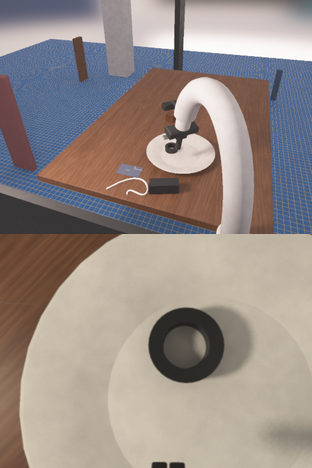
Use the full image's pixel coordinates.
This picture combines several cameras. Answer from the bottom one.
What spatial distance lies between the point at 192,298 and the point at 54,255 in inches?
4.52

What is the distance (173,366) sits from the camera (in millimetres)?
179

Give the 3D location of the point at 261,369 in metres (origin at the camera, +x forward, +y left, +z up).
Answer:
(0.194, -0.078, -0.013)

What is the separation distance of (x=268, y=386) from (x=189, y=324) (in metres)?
0.075

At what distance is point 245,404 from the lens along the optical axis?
0.634 feet

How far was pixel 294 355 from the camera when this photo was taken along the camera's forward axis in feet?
0.636

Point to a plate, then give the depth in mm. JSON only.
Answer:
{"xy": [214, 420], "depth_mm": 194}

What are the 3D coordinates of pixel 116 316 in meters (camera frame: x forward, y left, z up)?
(0.197, 0.030, 0.025)

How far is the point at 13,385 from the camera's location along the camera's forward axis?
0.207 metres

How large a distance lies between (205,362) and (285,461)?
0.096 meters

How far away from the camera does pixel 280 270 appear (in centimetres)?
18.9

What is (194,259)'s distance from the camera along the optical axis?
193 mm

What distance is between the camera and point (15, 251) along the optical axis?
21.4 centimetres

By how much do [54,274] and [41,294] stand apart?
0.018 m

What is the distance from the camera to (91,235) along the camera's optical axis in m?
0.211
